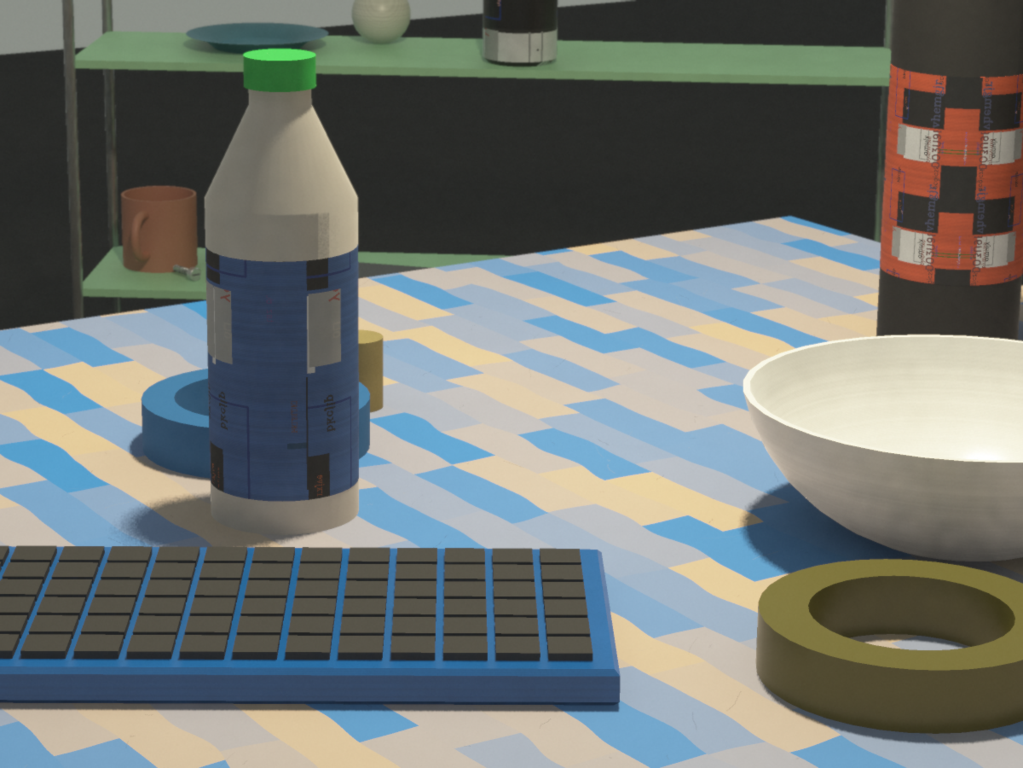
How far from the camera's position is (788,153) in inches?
199.57

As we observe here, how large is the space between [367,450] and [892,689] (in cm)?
37.5

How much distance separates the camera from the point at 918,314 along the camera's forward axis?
1.408 m

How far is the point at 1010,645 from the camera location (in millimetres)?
955

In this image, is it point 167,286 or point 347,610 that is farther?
point 167,286

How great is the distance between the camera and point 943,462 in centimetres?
104.5

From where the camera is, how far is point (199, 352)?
1.402 m

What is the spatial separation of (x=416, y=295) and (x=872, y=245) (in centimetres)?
31.2

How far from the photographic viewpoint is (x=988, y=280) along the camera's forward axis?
1.399m

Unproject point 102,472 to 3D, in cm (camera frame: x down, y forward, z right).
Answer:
(4.0, 120.8, -18.5)

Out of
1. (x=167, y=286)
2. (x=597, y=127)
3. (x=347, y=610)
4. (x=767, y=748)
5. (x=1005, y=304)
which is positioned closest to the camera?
(x=767, y=748)

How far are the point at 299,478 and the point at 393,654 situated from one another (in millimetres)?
180

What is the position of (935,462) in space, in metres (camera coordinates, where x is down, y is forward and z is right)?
(0.031, 1.046, 0.167)

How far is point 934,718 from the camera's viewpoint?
3.075ft

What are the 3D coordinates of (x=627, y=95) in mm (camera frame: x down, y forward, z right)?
(-612, 5647, 247)

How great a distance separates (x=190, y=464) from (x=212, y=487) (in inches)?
2.38

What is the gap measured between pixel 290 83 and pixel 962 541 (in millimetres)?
332

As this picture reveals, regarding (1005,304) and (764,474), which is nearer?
(764,474)

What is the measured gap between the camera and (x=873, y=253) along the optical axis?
1.635 metres

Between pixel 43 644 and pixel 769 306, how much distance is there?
0.645 metres

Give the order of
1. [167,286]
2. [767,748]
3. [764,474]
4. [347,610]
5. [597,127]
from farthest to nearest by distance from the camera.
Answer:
1. [597,127]
2. [167,286]
3. [764,474]
4. [347,610]
5. [767,748]

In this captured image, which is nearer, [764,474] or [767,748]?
[767,748]

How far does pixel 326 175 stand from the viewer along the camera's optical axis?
1.103 meters
